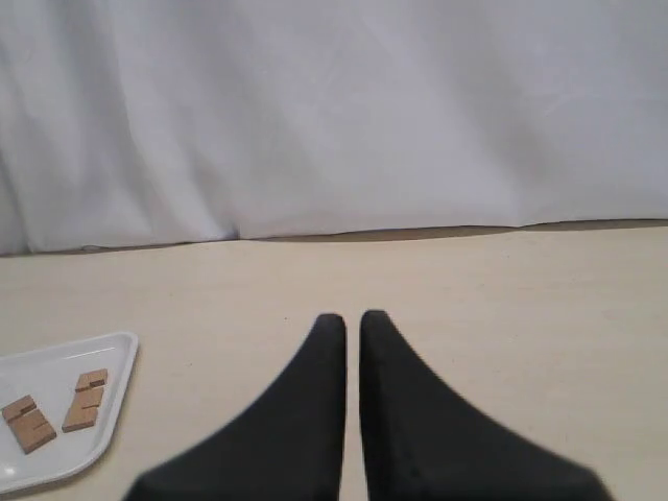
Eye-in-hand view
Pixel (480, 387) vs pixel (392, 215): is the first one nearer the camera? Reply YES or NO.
YES
